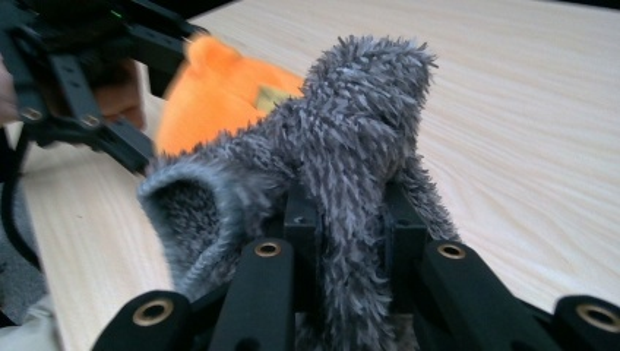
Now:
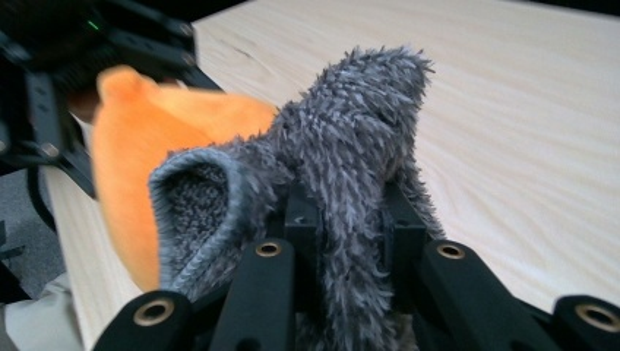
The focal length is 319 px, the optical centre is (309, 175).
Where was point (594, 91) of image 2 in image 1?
[599, 83]
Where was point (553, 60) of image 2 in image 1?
[554, 53]
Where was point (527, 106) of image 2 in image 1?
[533, 100]
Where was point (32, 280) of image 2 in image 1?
[16, 298]
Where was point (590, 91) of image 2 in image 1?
[595, 83]
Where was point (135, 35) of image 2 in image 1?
moved
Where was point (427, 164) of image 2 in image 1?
[437, 165]
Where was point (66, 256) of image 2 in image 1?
[50, 281]
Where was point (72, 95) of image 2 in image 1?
moved
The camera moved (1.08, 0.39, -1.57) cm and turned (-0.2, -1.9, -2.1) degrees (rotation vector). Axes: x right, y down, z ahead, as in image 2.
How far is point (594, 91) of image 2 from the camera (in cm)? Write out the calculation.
Same point in image 1: (599, 83)
Lens distortion: small
Corrected for the turn = (599, 83) rotated by (0.2, 1.9, 2.1) degrees = (623, 90)
Shift in x = 623 - 594 = 29 px
Pixels from centre = 623 - 309 = 314 px
Depth = (focal length × move right - pixels from centre × move ahead) / shift = (319 × 1.08 - 314 × (-1.57)) / 29 = (344.52 - (-492.98)) / 29 = 837.5 / 29 = 28.9 cm
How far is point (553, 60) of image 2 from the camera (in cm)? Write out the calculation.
Same point in image 1: (554, 53)
Lens distortion: small
Corrected for the turn = (554, 53) rotated by (0.2, 1.9, 2.1) degrees = (576, 58)
Shift in x = 576 - 553 = 23 px
Pixels from centre = 576 - 309 = 267 px
Depth = (focal length × move right - pixels from centre × move ahead) / shift = (319 × 1.08 - 267 × (-1.57)) / 23 = (344.52 - (-419.19)) / 23 = 763.71 / 23 = 33.2 cm
